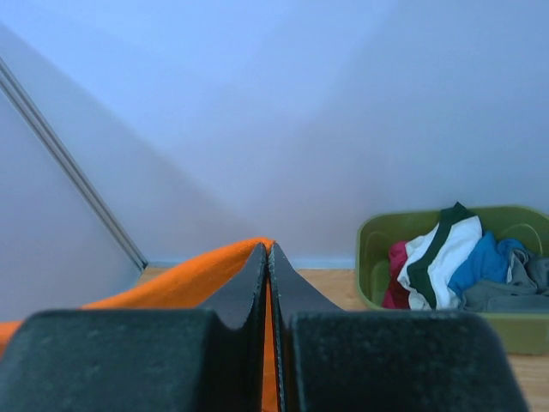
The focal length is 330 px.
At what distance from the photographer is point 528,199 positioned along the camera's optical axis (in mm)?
685

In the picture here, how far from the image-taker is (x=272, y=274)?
0.103 meters

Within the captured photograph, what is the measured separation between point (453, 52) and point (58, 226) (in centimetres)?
102.5

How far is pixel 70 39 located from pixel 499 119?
873 mm

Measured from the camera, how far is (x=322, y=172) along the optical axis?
30.13 inches

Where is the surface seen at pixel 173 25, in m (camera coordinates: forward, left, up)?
(0.629, 0.185, 0.342)

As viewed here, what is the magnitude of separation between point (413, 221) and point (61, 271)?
945mm

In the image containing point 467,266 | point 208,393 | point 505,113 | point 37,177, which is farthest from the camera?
point 37,177

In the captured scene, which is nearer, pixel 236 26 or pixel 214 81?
pixel 236 26

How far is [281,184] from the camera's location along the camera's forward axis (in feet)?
2.678

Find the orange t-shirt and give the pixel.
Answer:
[180,280]

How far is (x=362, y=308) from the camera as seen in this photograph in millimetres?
806

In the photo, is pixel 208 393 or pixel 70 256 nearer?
pixel 208 393

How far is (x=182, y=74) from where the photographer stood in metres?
0.691

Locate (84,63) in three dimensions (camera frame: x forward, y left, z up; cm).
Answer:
(73.0, 41.4, 31.4)

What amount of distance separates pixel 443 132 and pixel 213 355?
27.88 inches

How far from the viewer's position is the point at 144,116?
0.784 meters

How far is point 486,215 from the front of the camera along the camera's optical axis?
72.2 cm
